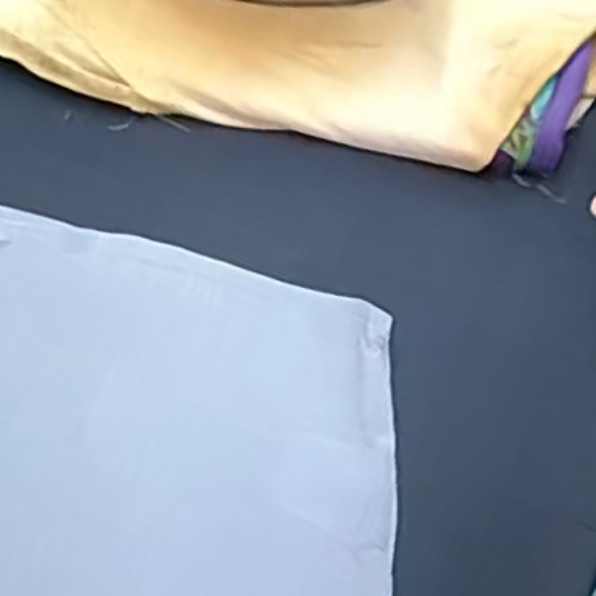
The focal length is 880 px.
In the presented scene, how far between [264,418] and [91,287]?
0.115m

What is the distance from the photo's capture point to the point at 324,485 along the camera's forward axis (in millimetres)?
417

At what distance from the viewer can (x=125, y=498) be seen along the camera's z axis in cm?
42.2

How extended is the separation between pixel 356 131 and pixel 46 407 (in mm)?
216

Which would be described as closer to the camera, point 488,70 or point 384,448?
point 384,448

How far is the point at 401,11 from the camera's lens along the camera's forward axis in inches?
19.73

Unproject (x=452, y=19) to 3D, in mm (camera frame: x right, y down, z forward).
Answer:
(85, -155, 497)

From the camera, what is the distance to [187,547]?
417mm

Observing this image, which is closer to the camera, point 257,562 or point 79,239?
point 257,562

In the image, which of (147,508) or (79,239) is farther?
(79,239)

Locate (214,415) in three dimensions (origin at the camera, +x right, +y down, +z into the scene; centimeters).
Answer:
(-4.1, 5.8, 43.0)

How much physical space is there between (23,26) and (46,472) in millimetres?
248

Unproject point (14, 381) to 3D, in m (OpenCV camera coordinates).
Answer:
(-0.143, 0.042, 0.437)

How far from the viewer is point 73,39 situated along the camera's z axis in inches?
19.16

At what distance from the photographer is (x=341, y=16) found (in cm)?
49.9

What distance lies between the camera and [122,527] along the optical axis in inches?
16.49

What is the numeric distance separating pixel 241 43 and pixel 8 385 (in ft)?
0.733

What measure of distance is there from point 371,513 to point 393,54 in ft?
0.812

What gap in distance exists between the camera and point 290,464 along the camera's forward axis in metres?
0.421

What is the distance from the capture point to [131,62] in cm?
48.4

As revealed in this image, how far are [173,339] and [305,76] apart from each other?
0.526 ft
